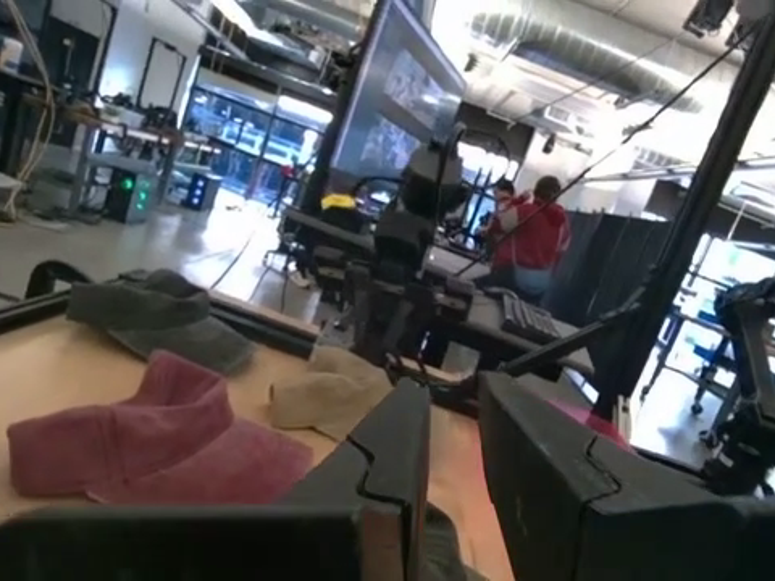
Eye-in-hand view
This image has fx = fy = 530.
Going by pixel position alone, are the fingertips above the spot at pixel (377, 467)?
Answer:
Yes.
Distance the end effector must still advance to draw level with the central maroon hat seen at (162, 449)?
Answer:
About 213 mm.
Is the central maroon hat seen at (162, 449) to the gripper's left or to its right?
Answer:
Left.
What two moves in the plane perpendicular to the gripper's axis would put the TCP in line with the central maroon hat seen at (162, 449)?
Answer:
181 mm left, then 173 mm down.
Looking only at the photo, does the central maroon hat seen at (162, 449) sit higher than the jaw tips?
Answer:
No.
